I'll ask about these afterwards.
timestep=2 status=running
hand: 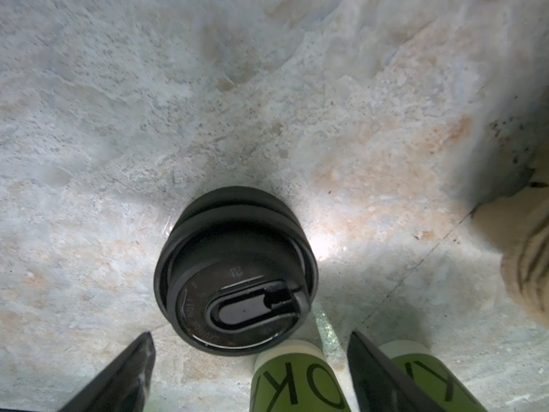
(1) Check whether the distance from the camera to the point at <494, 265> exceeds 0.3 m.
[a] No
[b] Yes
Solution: a
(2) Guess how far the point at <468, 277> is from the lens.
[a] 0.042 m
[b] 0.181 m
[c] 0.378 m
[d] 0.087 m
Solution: b
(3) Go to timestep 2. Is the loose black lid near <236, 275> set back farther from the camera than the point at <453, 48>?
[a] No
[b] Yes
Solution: a
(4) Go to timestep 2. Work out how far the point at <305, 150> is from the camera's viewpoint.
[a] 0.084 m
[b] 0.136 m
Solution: b
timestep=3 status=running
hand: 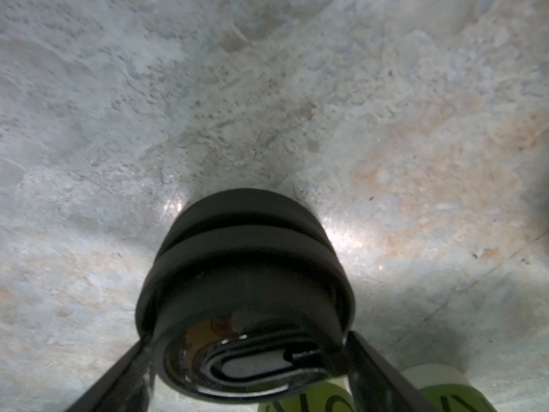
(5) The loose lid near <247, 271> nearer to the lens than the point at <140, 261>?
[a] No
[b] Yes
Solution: b
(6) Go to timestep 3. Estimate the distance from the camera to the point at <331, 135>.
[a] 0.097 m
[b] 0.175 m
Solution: a
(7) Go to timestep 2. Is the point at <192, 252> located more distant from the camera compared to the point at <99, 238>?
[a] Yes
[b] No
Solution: b
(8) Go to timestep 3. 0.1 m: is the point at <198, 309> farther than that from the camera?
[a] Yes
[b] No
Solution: b
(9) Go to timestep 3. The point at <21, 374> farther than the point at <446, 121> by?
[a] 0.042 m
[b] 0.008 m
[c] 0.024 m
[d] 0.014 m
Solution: a
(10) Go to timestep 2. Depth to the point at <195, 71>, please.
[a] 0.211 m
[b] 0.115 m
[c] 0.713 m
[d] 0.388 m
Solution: b
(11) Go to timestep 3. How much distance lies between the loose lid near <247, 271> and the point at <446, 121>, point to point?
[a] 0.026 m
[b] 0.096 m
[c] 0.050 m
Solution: b
